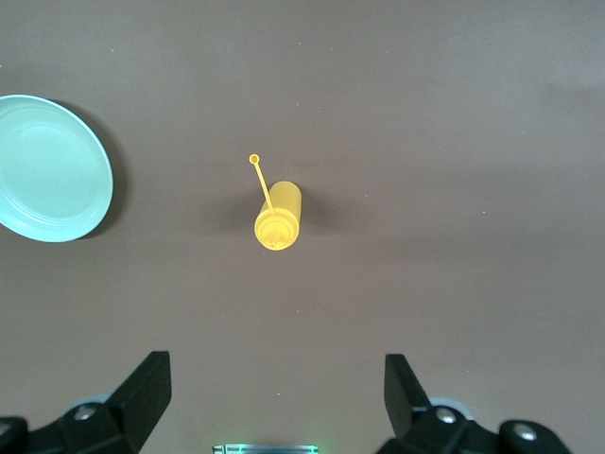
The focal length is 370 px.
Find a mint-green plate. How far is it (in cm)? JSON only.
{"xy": [55, 169], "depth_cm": 50.6}
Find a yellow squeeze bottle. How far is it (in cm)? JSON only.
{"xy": [278, 219], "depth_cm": 37.5}
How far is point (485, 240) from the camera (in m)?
0.534
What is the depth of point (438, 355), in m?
0.601
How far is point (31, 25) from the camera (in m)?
0.453
